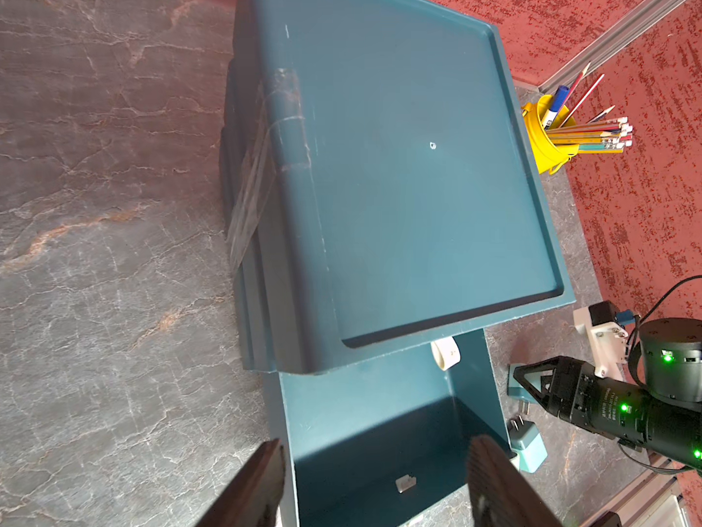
| sensor-to-pixel (174, 169) distance | 351 millimeters |
| which nearer pixel (517, 203) vs pixel (698, 220) | pixel (517, 203) |
| straight-line distance pixel (215, 45) to pixel (698, 220) | 781 millimeters |
| pixel (97, 166) distance to camera | 325 millimeters |
| range to pixel (418, 5) | 216 millimeters |
| pixel (189, 413) z distance from camera | 305 millimeters |
| pixel (215, 45) observed depth | 402 millimeters |
